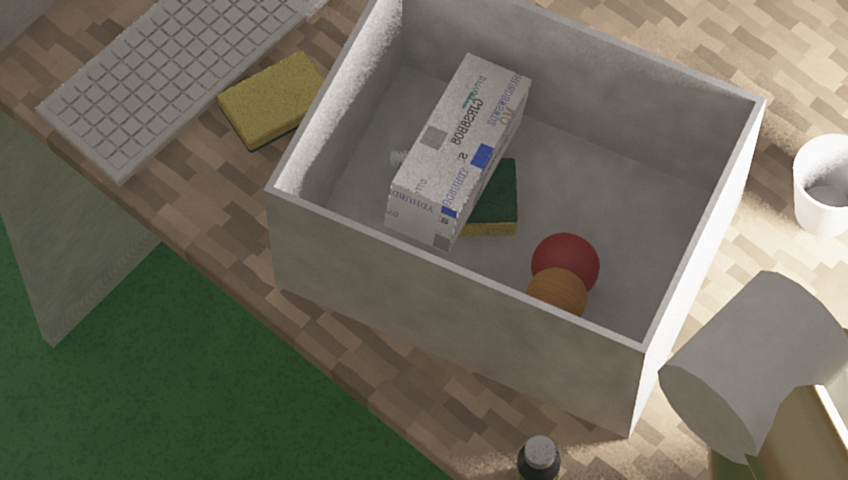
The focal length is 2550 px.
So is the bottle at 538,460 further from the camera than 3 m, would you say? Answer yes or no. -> No.
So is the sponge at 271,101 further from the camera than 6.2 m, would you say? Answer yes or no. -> No.
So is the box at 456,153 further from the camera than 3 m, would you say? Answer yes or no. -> No.
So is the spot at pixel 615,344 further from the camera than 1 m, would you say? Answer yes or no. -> Yes.
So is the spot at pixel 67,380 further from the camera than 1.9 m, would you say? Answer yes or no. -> Yes.
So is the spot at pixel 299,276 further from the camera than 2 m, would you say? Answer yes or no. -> Yes.
